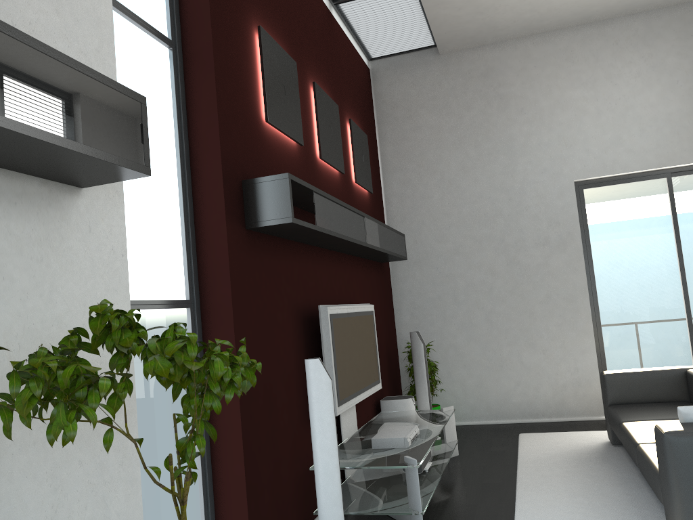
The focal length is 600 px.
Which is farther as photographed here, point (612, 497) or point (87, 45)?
point (612, 497)

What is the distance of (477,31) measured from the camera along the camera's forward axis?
6897 millimetres

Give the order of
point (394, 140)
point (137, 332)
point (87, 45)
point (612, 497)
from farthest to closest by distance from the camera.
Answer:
point (394, 140) > point (612, 497) > point (87, 45) > point (137, 332)

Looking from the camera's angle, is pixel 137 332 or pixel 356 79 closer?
pixel 137 332

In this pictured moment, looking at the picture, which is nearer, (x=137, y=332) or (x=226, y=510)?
(x=137, y=332)

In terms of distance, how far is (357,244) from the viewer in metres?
4.95

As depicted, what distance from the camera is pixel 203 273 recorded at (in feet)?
11.2

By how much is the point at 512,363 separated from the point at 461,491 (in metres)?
2.68

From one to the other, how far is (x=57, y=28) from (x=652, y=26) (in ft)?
21.7

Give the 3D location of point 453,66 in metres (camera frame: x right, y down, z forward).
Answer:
(1.32, -2.38, 7.38)

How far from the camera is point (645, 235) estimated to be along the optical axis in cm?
674

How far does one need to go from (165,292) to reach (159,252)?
0.69ft

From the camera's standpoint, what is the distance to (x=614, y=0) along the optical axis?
6.46 m

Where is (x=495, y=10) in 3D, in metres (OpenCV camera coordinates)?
(1.59, -2.68, 6.44)

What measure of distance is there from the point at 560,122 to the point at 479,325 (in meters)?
2.54

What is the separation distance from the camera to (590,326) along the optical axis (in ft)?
22.1

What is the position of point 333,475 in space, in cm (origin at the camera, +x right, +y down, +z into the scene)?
(-7, 127, 353)

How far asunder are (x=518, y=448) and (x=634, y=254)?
8.79ft

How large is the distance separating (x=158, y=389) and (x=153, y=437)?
229 millimetres

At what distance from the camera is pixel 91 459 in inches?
85.6

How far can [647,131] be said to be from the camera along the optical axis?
264 inches

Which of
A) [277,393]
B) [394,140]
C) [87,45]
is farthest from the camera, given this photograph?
[394,140]

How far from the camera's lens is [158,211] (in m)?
3.14
